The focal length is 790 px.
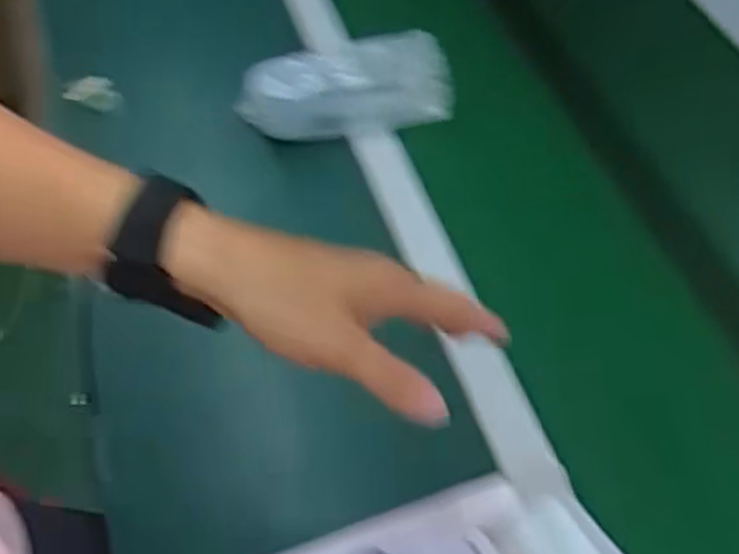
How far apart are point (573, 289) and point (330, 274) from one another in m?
0.518

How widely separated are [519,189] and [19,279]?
0.516 metres

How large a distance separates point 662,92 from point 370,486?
0.469 metres

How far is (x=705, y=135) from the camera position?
75.7cm

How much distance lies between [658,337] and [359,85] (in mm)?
393

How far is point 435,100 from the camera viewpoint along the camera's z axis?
824mm

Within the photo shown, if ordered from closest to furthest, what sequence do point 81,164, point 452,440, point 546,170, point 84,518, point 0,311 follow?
1. point 81,164
2. point 452,440
3. point 84,518
4. point 0,311
5. point 546,170

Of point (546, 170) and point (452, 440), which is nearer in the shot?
point (452, 440)

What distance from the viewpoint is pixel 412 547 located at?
20.12 inches

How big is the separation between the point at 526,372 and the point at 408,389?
1.638ft

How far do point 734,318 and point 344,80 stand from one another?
0.444m

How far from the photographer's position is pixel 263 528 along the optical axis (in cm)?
61.7

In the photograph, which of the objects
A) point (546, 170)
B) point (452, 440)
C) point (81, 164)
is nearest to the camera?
point (81, 164)

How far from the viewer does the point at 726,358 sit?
742mm

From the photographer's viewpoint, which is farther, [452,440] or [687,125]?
[687,125]

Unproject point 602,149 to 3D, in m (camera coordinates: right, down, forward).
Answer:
(0.237, -0.130, 0.805)

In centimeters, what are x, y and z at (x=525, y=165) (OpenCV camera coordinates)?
(16.7, -11.9, 84.7)

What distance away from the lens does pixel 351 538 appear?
1.719 ft

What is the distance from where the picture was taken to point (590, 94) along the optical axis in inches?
31.13

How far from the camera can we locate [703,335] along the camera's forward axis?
76.0 cm

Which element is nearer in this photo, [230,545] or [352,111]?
[230,545]

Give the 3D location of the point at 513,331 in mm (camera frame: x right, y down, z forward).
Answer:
(157, 59, 866)

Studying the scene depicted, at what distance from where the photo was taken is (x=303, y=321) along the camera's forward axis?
14.51 inches
